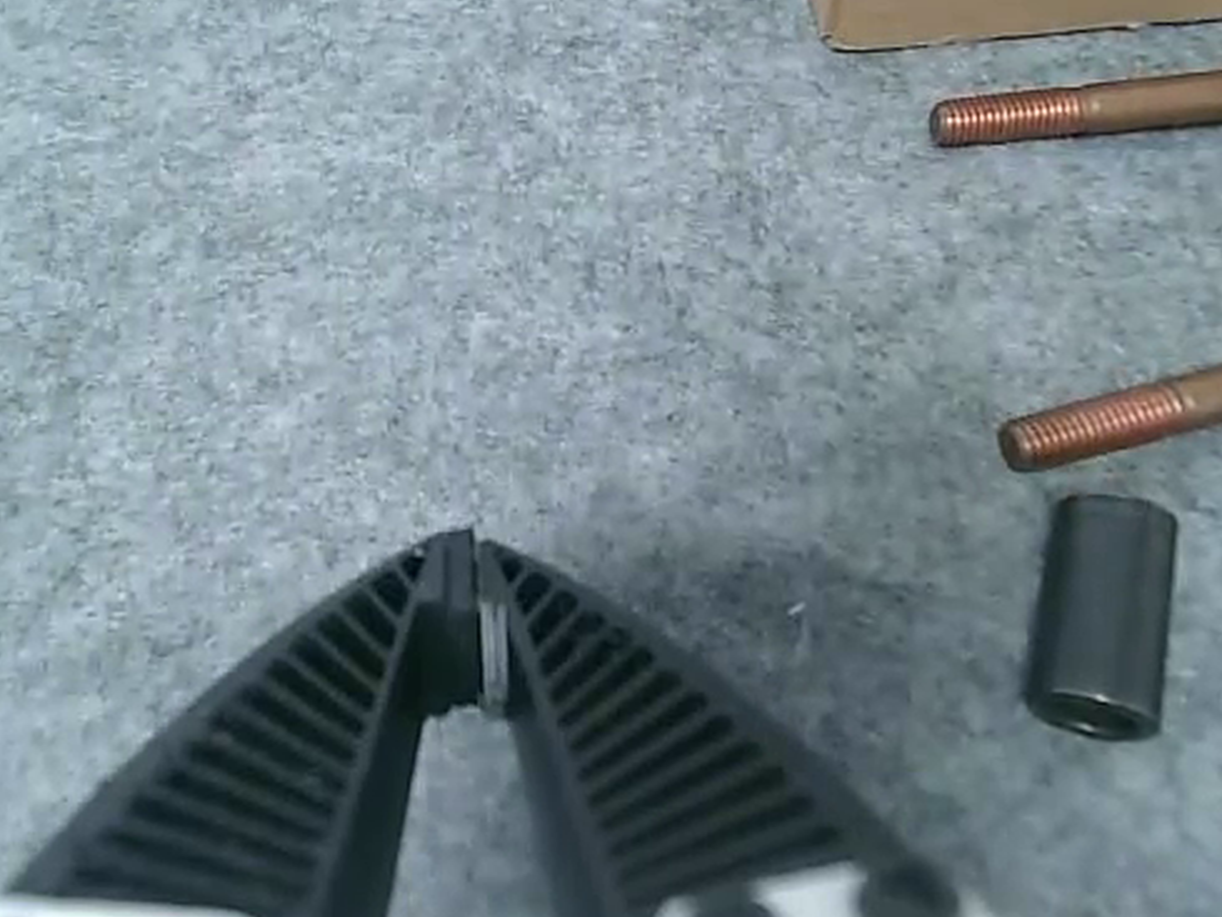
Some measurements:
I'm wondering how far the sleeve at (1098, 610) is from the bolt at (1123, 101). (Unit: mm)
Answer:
About 110 mm.
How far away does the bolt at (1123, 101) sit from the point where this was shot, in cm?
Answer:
Looks like 22.3 cm.
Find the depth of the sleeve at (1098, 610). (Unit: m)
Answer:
The depth is 0.167 m.
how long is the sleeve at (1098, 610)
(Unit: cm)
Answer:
Around 3.6 cm long.
